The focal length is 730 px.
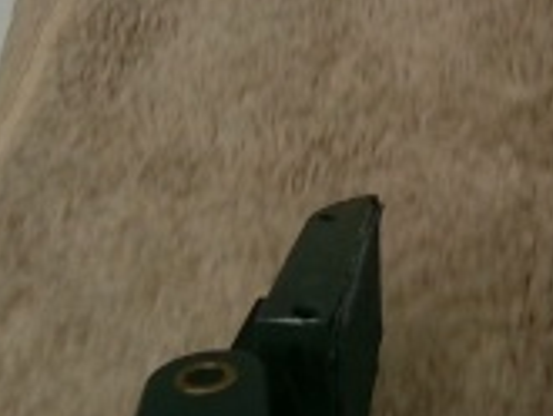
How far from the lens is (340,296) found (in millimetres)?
77

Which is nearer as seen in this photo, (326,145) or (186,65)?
(326,145)

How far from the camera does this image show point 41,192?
0.178 m

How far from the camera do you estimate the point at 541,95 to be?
14.5 centimetres

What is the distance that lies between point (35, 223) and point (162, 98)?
0.127 feet

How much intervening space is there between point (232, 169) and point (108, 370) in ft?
0.156

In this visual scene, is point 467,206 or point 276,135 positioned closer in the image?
point 467,206

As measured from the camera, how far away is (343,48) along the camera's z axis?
0.556 feet

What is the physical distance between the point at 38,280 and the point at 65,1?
0.254 ft

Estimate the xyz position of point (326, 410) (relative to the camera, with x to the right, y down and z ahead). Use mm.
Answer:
(5, 20, 73)

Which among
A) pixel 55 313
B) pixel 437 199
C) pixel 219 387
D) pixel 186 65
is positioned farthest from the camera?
pixel 186 65

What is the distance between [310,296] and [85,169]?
0.363 ft

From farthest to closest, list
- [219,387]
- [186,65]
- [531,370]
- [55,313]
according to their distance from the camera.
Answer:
[186,65] > [55,313] > [531,370] > [219,387]

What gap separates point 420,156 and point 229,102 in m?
0.048

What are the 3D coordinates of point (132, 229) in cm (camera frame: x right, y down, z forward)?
(-2.9, 0.5, 16.6)

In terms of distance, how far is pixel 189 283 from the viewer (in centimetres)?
15.4

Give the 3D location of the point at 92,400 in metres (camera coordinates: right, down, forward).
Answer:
(-0.032, 0.035, 0.141)

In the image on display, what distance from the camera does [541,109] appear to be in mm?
143

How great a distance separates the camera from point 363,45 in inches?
6.62

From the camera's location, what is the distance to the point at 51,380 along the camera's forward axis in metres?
0.156

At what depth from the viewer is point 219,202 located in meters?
0.162

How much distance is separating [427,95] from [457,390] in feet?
0.210
